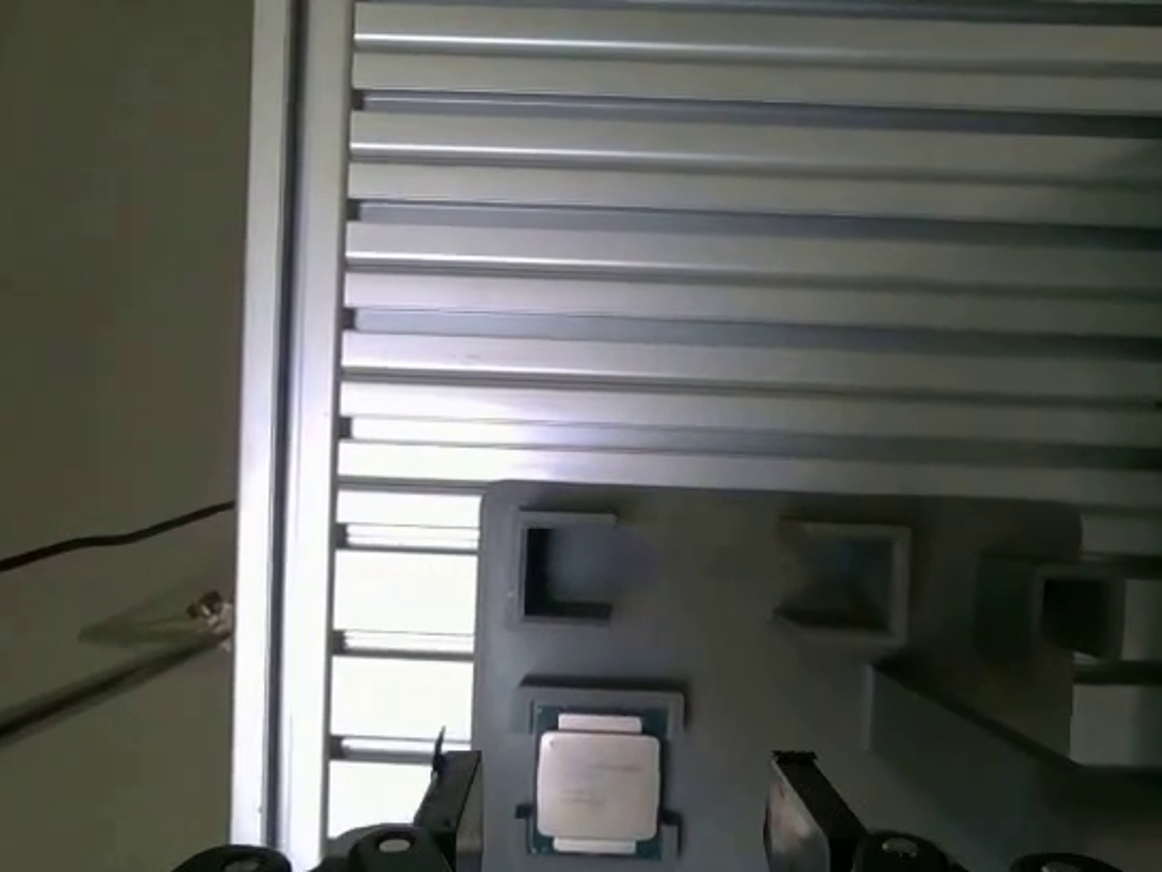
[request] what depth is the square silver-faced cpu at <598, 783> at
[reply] 0.292 metres
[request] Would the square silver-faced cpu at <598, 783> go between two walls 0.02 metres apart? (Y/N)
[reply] N
